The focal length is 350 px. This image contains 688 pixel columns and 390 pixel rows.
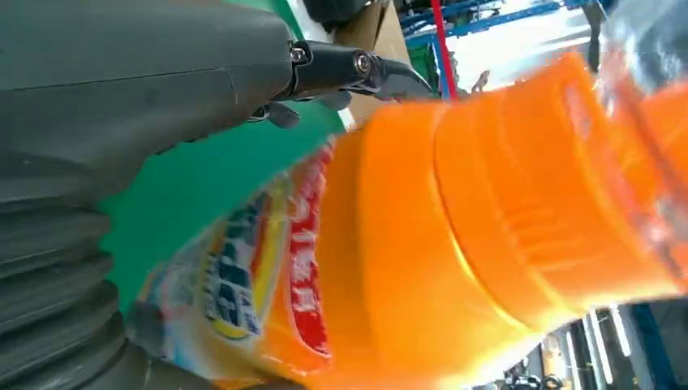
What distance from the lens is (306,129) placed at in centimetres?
67.1

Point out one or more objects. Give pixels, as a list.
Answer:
- bottle (453,227)

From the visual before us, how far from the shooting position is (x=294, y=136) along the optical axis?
0.63 metres
